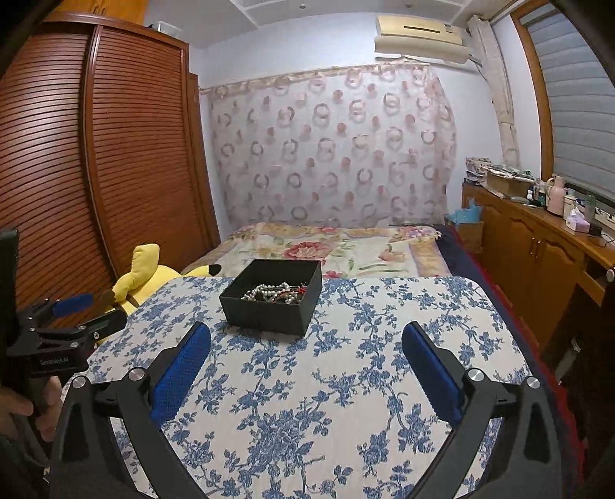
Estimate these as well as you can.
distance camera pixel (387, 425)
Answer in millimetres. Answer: 184 millimetres
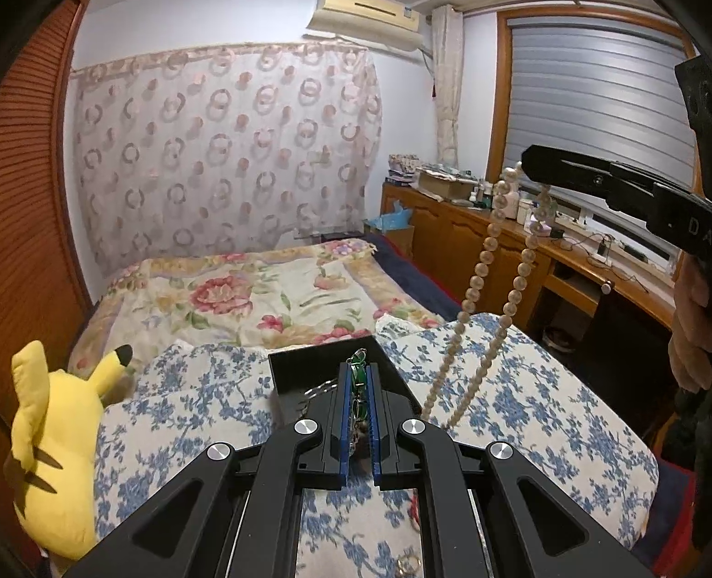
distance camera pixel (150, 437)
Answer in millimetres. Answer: 227 millimetres
